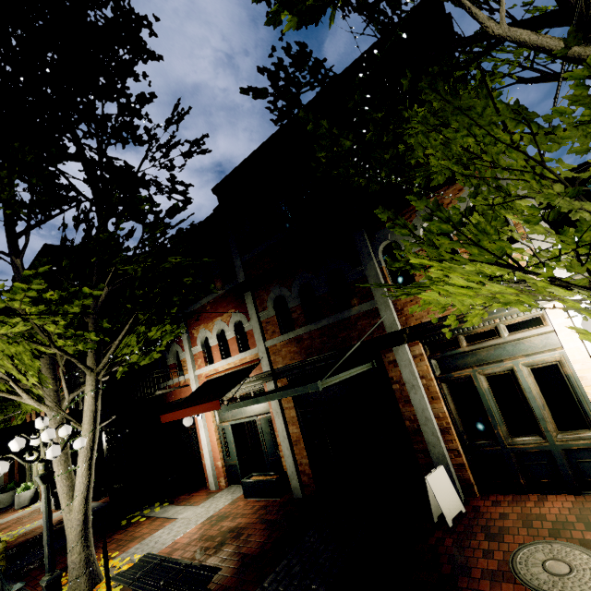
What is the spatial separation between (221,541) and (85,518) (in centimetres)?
305

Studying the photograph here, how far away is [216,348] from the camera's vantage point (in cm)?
1100

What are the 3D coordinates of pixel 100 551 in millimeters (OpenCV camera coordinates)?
(-5396, 7080, 8164)

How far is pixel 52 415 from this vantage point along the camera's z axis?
7238 mm

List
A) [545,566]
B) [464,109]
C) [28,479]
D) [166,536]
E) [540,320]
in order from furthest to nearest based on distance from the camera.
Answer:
1. [28,479]
2. [166,536]
3. [540,320]
4. [545,566]
5. [464,109]

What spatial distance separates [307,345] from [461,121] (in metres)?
6.52

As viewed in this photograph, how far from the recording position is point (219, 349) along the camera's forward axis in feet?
35.8

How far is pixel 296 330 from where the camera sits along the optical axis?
8250 millimetres

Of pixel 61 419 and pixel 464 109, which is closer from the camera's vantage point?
pixel 464 109

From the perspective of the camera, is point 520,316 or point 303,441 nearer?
point 520,316

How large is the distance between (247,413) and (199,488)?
4.05 meters

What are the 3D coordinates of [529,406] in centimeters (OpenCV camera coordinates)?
(425, 202, 536)

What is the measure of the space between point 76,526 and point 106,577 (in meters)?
4.92

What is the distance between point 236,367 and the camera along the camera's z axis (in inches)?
405

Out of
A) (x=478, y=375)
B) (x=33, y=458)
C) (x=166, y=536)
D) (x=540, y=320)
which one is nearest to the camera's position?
(x=540, y=320)

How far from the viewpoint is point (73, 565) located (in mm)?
6242

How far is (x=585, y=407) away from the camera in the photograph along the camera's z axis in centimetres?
493

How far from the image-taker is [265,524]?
22.9 ft

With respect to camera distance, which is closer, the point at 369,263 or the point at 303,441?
the point at 369,263

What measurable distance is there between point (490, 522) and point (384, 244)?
18.0 feet

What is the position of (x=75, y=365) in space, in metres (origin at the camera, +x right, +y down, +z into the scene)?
(-11.89, 3.76, 15.95)

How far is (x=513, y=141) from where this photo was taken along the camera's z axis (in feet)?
6.98

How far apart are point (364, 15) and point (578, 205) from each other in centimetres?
344
